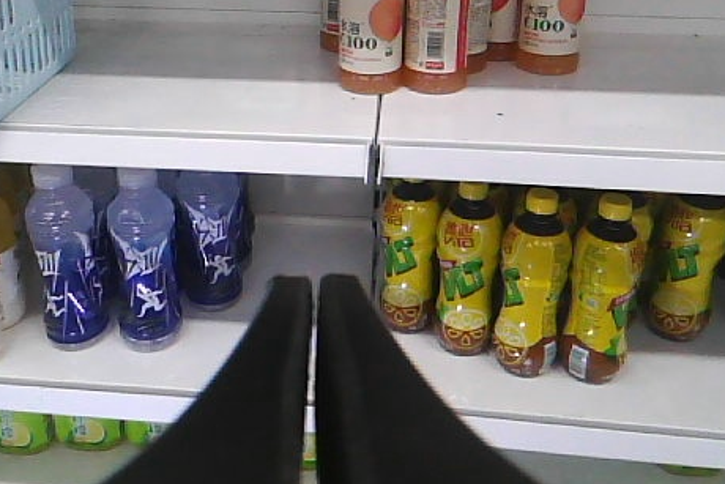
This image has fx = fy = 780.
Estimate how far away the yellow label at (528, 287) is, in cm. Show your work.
True size: about 5.5 cm
Edge pixels: (504, 284), (560, 293)
Size in the image = sqrt((560 - 504)^2 + (293 - 284)^2) = 57 px
Depth = focal length * true size / size in the image = 780 * 5.5 / 57 = 75.3 cm
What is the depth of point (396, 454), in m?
0.07
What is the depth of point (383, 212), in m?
0.86
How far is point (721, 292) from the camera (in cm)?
94.4
